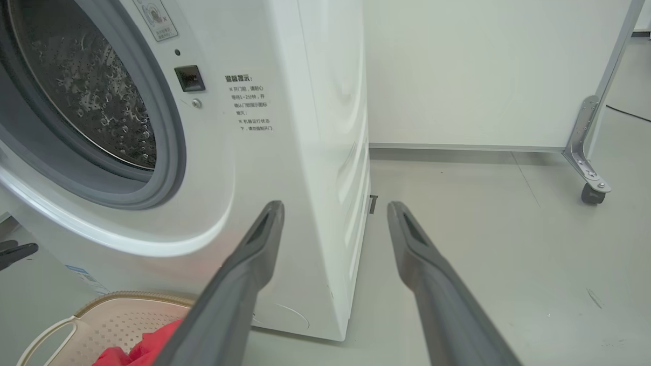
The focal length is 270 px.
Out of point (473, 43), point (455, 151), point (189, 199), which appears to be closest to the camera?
point (189, 199)

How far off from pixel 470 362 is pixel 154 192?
0.38 meters

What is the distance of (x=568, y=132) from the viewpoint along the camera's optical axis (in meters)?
0.80

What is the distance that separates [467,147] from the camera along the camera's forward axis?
89.3 centimetres

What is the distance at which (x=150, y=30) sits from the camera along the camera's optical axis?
222 millimetres

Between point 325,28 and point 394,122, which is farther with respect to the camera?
point 394,122

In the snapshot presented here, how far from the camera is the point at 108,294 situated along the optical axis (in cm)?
44.1

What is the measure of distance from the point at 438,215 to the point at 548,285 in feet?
0.94

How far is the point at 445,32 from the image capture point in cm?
72.6

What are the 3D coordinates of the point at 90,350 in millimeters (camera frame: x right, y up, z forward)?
(-422, -298, 427)

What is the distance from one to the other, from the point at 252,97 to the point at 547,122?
922 mm

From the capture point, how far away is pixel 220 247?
0.34m

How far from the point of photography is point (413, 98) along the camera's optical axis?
843mm

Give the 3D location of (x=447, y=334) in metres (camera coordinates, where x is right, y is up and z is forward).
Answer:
(0.029, -0.036, 0.061)

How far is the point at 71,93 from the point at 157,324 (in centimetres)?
42.5

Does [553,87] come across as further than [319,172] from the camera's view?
Yes

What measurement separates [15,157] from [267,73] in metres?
0.46

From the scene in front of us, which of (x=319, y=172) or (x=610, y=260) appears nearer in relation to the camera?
(x=319, y=172)

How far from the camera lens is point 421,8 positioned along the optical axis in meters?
0.71

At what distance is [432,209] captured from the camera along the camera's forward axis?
30.42 inches

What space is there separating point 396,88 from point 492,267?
0.56 metres

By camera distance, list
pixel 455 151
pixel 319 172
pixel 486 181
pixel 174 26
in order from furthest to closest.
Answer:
pixel 455 151, pixel 486 181, pixel 319 172, pixel 174 26

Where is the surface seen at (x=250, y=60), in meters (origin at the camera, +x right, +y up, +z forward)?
(-0.056, 0.090, 0.200)
